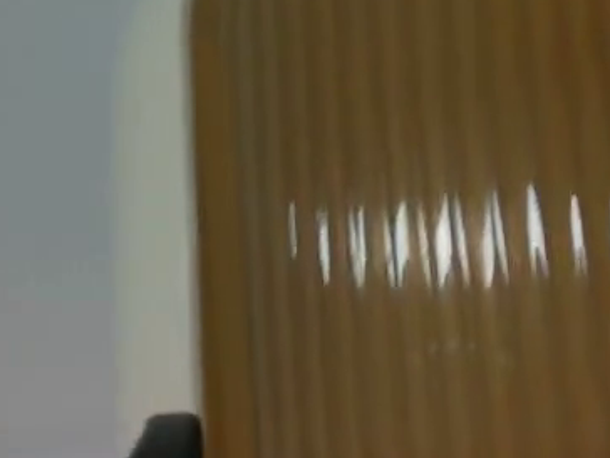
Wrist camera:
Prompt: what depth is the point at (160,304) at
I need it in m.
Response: 0.596 m.

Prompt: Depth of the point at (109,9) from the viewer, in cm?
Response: 59.1 cm.

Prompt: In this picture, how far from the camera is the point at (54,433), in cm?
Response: 54.4 cm.

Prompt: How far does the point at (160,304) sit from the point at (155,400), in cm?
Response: 5.5 cm.

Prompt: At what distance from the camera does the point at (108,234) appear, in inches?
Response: 22.7 in.

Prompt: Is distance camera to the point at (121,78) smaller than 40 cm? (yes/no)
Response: No.

